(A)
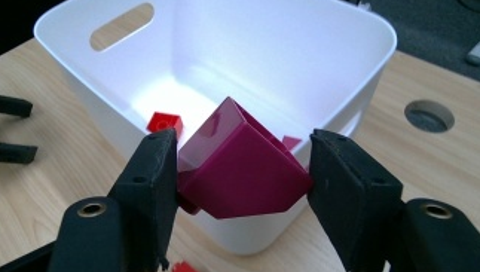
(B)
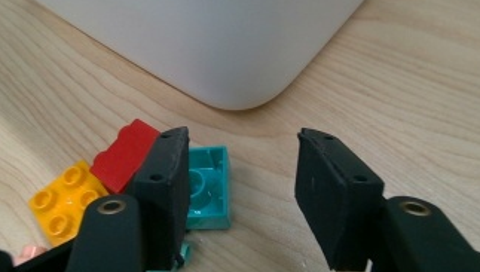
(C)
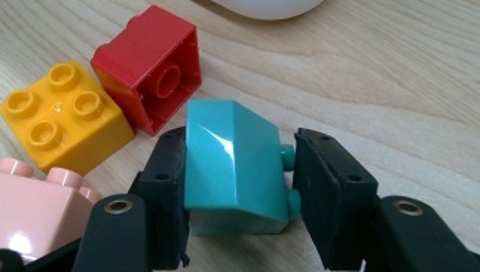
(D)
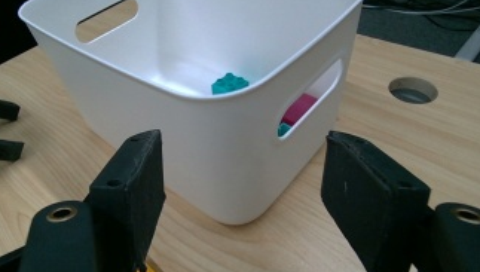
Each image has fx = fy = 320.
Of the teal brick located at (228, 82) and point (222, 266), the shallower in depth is point (222, 266).
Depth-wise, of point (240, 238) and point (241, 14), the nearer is point (240, 238).
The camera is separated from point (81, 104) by 12.3 inches.
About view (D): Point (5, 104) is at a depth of 15.2 inches.
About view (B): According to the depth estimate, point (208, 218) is 5.0 inches from the camera.
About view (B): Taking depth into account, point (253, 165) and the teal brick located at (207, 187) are 1.6 inches apart.
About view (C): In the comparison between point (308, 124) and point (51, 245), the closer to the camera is point (51, 245).
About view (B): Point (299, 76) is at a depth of 7.3 inches.
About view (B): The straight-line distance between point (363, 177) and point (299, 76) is 4.7 inches.
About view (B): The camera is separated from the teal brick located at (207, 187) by 4.9 inches.
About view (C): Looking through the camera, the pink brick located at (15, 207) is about 3.0 inches away.
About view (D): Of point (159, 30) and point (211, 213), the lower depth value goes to point (211, 213).
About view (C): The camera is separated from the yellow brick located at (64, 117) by 4.0 inches.
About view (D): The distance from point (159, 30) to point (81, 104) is 5.9 inches.
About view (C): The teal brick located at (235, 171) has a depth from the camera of 3.1 inches.
